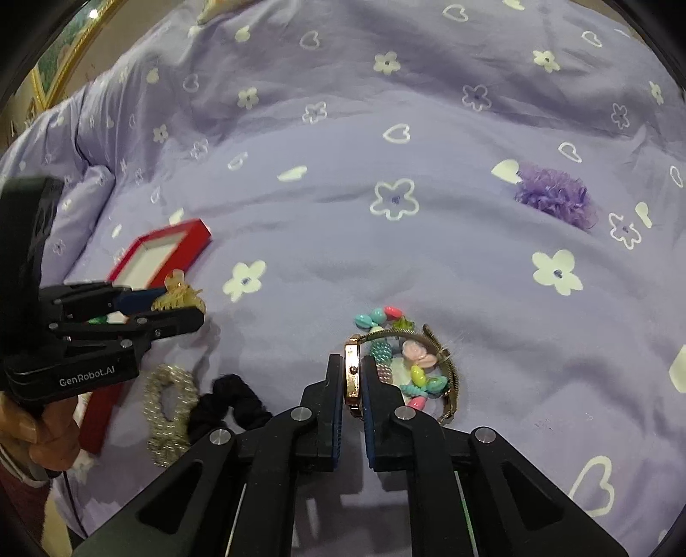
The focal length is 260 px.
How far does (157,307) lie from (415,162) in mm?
277

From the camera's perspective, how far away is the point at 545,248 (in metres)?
0.155

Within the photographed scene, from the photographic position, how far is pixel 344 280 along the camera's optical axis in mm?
184

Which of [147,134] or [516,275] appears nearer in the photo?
[516,275]

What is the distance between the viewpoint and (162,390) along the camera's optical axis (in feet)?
0.529

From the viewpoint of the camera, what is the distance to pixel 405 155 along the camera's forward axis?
0.862 feet

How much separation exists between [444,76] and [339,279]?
0.338 m

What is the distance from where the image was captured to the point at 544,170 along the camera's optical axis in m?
0.176

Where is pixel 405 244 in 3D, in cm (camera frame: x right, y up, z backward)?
(4.2, 3.7, -18.9)

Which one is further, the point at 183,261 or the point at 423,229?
the point at 183,261

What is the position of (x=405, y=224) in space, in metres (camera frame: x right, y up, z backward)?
(0.045, 0.055, -0.201)

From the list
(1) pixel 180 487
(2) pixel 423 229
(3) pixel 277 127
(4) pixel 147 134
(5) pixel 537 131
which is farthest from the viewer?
(4) pixel 147 134

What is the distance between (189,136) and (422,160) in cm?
46.3

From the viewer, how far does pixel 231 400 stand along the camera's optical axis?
0.133 meters

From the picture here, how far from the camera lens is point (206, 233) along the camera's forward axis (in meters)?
0.270

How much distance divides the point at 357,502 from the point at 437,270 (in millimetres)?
147

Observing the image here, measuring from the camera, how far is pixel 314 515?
9.7 cm

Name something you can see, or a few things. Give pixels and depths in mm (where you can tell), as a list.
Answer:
- gold wristwatch (353, 373): 117 mm
- purple frilly scrunchie (555, 199): 155 mm
- clip (178, 296): 158 mm
- colourful bead bracelet (414, 373)
